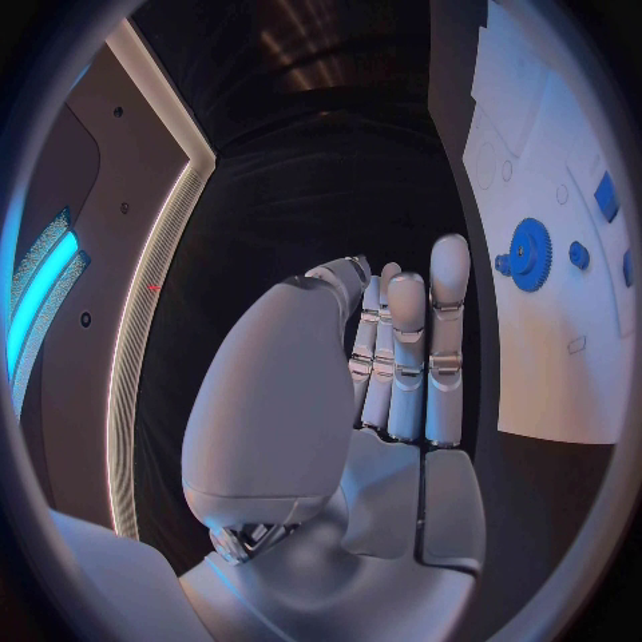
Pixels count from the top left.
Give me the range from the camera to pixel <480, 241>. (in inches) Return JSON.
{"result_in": 9.0}
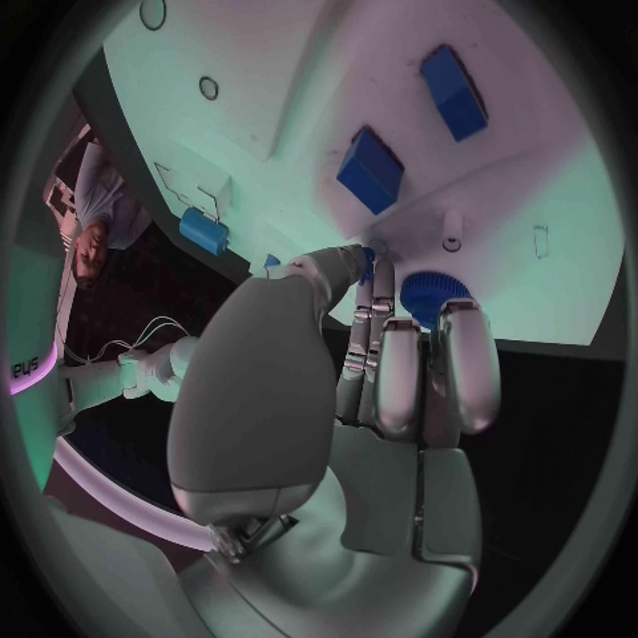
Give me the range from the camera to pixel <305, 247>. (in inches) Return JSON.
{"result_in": 6.7}
